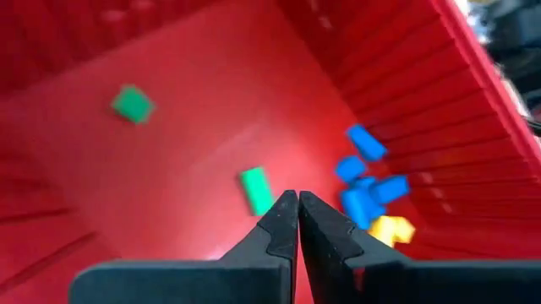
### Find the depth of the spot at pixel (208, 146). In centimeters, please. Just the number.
36.1

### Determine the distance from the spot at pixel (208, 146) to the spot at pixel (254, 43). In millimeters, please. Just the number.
174

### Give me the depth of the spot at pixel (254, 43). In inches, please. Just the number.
16.2

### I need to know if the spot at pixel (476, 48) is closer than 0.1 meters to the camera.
no

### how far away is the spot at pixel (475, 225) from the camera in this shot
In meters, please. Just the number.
0.427

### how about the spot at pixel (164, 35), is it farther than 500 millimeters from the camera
no

